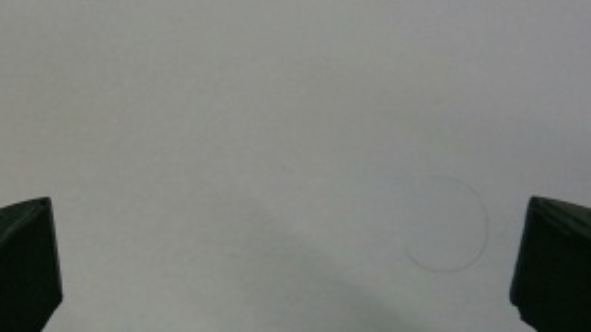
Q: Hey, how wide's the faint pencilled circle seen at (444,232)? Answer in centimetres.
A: 2.6 cm
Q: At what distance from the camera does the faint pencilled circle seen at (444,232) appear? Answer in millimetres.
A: 157 mm
